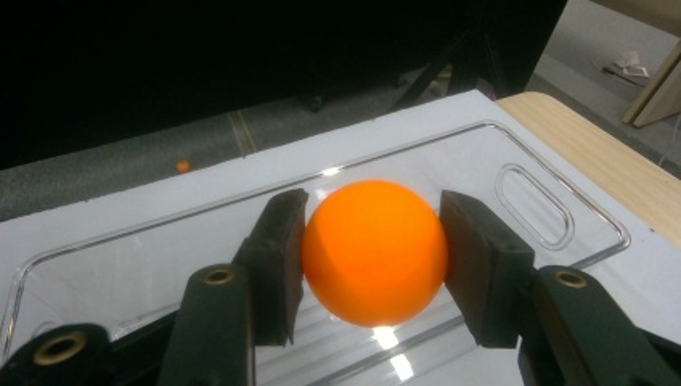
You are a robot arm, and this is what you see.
<question>Which is closer to the camera if you compare pixel (x=601, y=197) and the plain bright orange ball at (x=373, y=251)?</question>
<answer>The plain bright orange ball at (x=373, y=251).</answer>
<question>which of pixel (x=265, y=18) and pixel (x=225, y=135) does the camera see from farther away</question>
<answer>Pixel (x=225, y=135).</answer>
<question>please estimate depth for pixel (x=65, y=129)</question>
<answer>104.7 centimeters.</answer>
